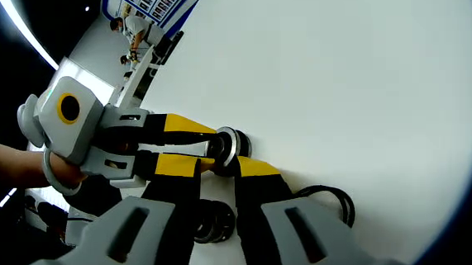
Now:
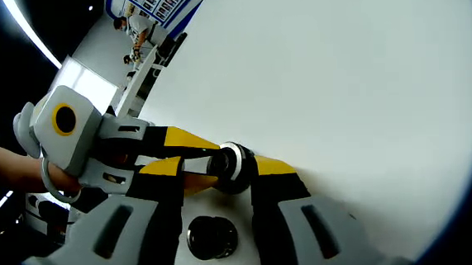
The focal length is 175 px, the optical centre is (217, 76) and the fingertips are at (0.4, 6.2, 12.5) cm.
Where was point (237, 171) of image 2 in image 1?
[230, 156]
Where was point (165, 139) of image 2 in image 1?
[165, 126]
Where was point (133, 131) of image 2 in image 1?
[134, 119]
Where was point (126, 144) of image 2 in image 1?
[128, 132]
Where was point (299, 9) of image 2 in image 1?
[293, 4]
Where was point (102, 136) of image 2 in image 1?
[104, 125]
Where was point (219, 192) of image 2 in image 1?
[216, 176]
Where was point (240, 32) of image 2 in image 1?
[237, 27]
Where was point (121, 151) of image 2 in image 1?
[122, 139]
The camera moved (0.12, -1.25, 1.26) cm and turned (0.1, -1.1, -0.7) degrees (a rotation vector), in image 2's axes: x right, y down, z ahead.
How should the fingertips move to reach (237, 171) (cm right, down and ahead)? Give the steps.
Match in image 1: (230, 156)
Lens distortion: too large to triangulate
Depth by eye ≈ 11.2 cm
Right of the camera ≈ 1.4 cm
Down from the camera ≈ 6.9 cm
Offset = (right, down, depth) - fingertips = (1.4, 6.9, 11.2) - (0.4, 6.2, 12.5) = (1.0, 0.7, -1.3) cm
Between the fingers? yes
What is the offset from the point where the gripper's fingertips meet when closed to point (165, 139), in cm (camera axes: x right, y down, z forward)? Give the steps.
Match in image 1: (165, 126)
Lens distortion: too large to triangulate
Depth by eye ≈ 13.6 cm
Right of the camera ≈ -4.3 cm
Down from the camera ≈ 5.4 cm
Offset = (right, down, depth) - fingertips = (-4.3, 5.4, 13.6) - (0.4, 6.2, 12.5) = (-4.7, -0.8, 1.1) cm
Between the fingers? maybe
